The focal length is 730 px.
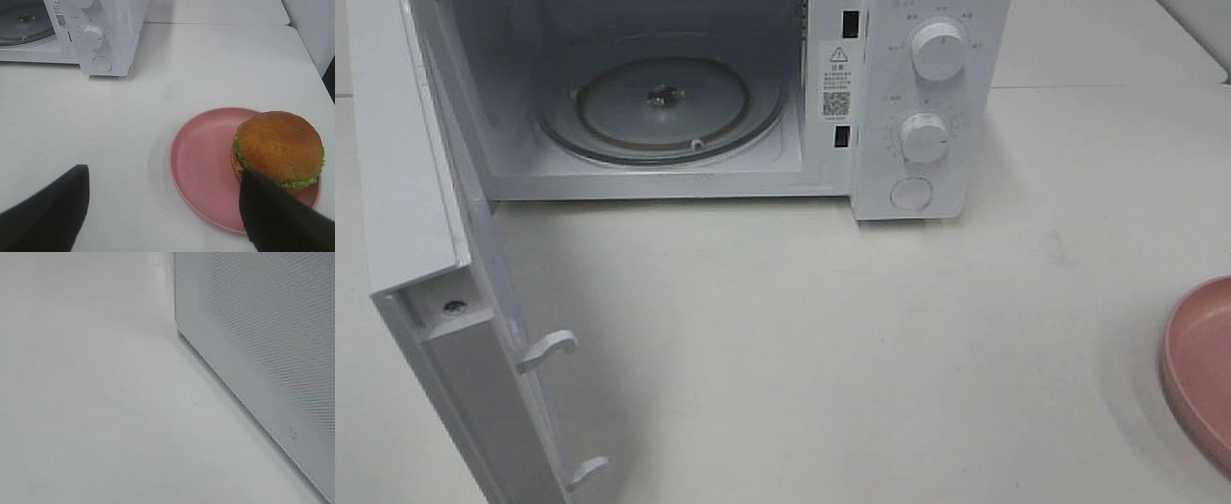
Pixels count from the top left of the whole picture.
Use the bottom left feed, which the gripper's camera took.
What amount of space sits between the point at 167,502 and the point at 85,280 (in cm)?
25.5

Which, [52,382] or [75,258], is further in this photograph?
[75,258]

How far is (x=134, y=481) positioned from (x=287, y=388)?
11.1cm

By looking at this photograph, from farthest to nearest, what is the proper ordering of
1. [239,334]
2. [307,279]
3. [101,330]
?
[101,330] → [239,334] → [307,279]

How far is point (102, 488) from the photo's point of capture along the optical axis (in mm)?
452

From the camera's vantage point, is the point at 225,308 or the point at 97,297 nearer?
the point at 225,308

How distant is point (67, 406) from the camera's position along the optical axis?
0.510 m

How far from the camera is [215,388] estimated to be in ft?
1.709

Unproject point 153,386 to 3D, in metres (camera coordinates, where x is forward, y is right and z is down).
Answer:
(0.523, -0.010, 0.006)

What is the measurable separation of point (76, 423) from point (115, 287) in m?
0.165

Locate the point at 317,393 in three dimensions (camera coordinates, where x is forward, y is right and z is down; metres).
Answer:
(0.400, 0.082, 0.008)

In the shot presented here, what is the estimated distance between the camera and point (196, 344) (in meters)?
0.545

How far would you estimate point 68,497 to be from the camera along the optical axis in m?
0.448

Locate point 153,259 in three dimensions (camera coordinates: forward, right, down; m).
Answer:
(0.659, -0.012, -0.103)

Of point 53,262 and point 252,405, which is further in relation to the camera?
point 53,262

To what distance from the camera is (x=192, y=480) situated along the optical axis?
17.92 inches

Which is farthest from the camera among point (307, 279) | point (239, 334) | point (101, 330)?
point (101, 330)

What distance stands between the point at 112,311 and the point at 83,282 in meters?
0.049

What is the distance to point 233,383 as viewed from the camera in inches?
19.91

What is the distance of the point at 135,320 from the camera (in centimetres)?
58.6

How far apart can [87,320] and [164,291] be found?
0.237ft

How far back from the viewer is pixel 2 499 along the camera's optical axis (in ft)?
1.468

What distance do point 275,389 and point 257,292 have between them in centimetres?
6.2
